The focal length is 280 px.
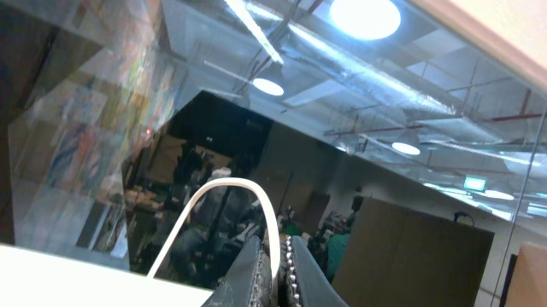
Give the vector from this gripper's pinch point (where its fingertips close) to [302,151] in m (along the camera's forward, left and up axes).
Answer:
(0.655, -0.072, 0.040)

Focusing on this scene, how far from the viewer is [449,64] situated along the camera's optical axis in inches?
28.31

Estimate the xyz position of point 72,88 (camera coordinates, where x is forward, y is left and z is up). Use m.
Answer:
(0.598, 0.443, 0.143)

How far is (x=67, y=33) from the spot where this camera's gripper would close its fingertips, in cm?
72.9

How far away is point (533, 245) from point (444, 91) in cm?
56.8

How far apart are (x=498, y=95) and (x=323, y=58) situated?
0.506 meters

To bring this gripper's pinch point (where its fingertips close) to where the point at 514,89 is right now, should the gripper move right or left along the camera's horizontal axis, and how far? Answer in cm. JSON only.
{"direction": "right", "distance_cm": 64.2}

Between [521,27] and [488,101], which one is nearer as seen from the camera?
[521,27]

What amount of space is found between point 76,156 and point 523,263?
1294 mm

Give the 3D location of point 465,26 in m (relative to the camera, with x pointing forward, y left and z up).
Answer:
(0.622, -0.430, 0.288)

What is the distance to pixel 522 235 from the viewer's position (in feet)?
3.001

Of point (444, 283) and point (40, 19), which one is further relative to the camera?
point (444, 283)

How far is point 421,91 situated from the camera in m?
0.800

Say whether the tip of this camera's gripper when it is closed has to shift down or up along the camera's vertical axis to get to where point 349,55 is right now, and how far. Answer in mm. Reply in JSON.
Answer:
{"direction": "up", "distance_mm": 299}

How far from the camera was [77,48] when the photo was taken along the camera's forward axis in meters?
0.597

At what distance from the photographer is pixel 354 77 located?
2.539ft

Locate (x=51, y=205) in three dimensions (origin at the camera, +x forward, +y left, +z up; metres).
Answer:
(0.593, 0.484, -0.111)

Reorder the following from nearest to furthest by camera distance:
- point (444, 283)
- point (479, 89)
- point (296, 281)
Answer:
1. point (296, 281)
2. point (479, 89)
3. point (444, 283)

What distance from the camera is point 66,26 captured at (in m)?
0.588

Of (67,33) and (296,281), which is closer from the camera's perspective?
(296,281)

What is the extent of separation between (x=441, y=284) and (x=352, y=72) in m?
0.725

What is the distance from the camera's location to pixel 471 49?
0.668 m

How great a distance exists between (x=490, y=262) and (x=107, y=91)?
4.037 ft

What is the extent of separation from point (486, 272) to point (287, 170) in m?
0.765

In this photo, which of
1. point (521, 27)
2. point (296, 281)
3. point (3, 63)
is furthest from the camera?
point (521, 27)

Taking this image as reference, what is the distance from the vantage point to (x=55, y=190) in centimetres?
59.5

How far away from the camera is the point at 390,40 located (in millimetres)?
693
